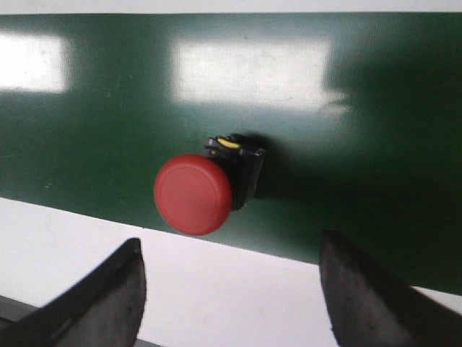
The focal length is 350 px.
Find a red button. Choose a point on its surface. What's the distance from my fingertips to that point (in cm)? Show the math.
Where the fingertips would meet: at (237, 262), depth ~ 11.7 cm
Red button: at (193, 194), depth ~ 17.0 cm
Forward = object depth - fingertip depth = 17.0 - 11.7 = 5.3 cm
Right of the fingertips ~ -2.0 cm
Down from the fingertips ~ -1.8 cm
Distance = sqrt(forward**2 + right**2 + down**2) = sqrt(5.3**2 + (-2.0)**2 + (-1.8)**2) = 5.9 cm
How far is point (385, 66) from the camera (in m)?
0.188
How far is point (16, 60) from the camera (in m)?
0.276
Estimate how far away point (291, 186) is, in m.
0.218
